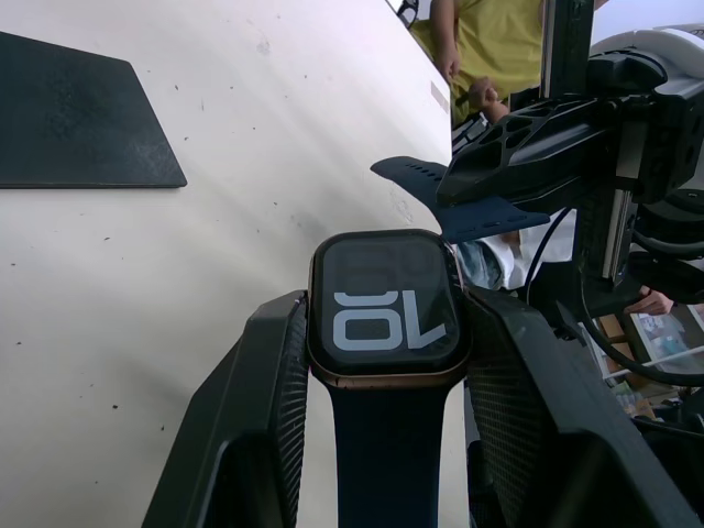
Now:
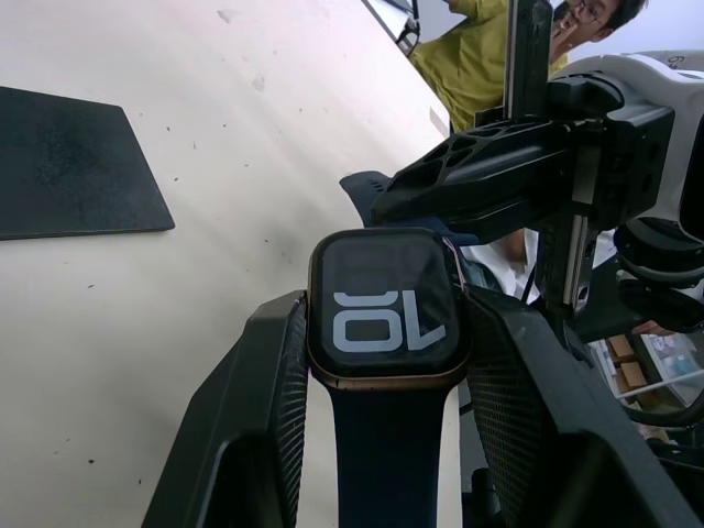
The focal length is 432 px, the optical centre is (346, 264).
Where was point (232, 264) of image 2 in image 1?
[244, 225]
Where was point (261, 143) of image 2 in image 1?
[268, 107]
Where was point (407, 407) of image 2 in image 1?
on the gripper
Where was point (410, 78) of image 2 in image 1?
[412, 52]
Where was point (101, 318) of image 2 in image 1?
[118, 271]
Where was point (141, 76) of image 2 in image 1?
[147, 32]
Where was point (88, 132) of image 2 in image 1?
[98, 85]
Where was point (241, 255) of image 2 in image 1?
[252, 217]
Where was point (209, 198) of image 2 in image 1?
[219, 159]
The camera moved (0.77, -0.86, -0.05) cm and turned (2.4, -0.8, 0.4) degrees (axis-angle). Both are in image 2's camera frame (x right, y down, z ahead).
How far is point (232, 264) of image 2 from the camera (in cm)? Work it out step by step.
In image 1: (244, 225)
Lens distortion: small
Corrected for the turn = (244, 225) rotated by (-2.4, 0.8, -0.4) degrees = (250, 244)
Disparity in y = 244 − 264 = -20 px
Pixels from centre = 244 − 264 = -20 px
Depth = (focal length × move down − pixels from centre × move ahead) ÷ disparity = (432 × (-0.86) − (-20) × (-0.05)) ÷ (-20) = (-371.52 − 1) ÷ (-20) = -372.52 ÷ (-20) = 18.6 cm
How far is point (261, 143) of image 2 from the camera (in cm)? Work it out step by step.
In image 1: (268, 107)
Lens distortion: small
Corrected for the turn = (268, 107) rotated by (-2.4, 0.8, -0.4) degrees = (274, 128)
Disparity in y = 128 − 143 = -15 px
Pixels from centre = 128 − 264 = -136 px
Depth = (focal length × move down − pixels from centre × move ahead) ÷ disparity = (432 × (-0.86) − (-136) × (-0.05)) ÷ (-15) = (-371.52 − 6.8) ÷ (-15) = -378.32 ÷ (-15) = 25.2 cm
